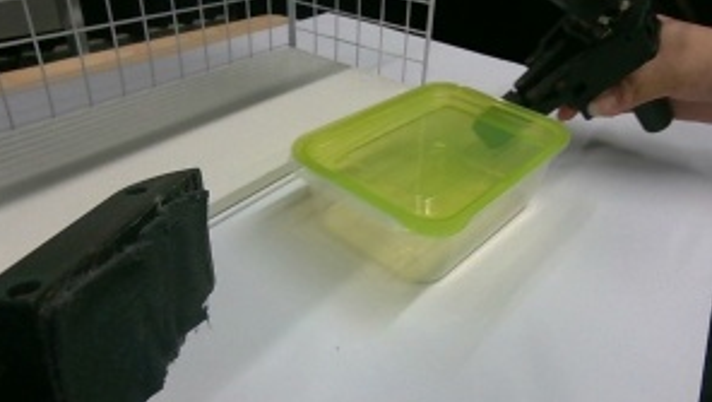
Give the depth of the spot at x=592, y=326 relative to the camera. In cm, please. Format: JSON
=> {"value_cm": 24.9}
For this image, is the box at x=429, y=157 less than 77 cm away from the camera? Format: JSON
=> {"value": true}
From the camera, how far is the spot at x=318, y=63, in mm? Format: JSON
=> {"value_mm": 493}
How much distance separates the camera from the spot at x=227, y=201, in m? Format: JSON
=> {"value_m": 0.310}
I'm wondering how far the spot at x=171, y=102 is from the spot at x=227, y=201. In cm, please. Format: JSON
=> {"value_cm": 13.6}
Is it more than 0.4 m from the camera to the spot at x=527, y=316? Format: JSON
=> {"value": false}
